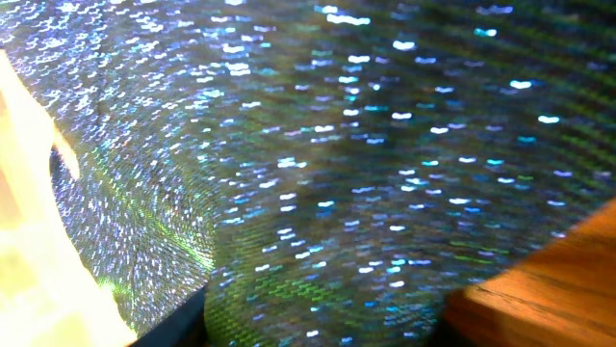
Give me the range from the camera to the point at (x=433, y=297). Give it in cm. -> 6.1 centimeters
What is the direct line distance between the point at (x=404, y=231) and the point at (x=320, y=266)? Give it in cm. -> 1.8 centimeters
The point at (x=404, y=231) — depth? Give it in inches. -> 2.4 inches
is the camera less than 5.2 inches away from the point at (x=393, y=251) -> yep
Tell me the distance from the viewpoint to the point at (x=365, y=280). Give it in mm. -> 61 millimeters
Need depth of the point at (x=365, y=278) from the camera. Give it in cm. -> 6.1 centimeters
